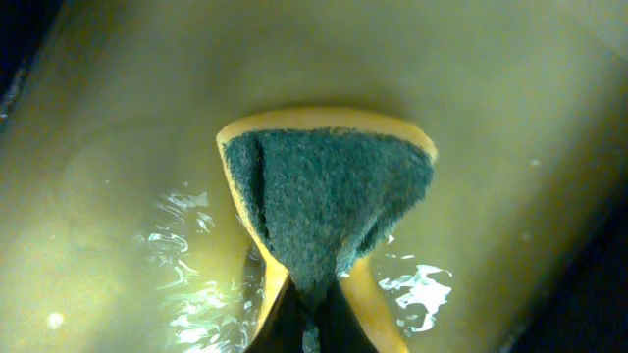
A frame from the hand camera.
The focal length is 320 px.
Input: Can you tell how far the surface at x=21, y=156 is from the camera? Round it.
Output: ~9 cm.
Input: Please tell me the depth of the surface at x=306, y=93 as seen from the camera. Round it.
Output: ~9 cm.
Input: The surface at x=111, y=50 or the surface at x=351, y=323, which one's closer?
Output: The surface at x=351, y=323.
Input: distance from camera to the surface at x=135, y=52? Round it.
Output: ~9 cm.
